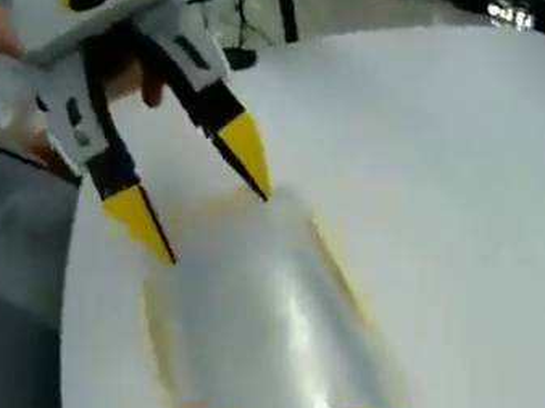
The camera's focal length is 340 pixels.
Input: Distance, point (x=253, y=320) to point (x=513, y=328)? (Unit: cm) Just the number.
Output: 19.8
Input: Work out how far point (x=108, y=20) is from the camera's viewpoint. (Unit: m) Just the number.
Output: 0.134
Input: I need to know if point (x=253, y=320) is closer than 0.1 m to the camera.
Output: no
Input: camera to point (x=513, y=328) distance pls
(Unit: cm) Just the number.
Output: 19.4
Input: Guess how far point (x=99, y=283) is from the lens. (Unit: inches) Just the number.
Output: 11.5
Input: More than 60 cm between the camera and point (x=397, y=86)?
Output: no
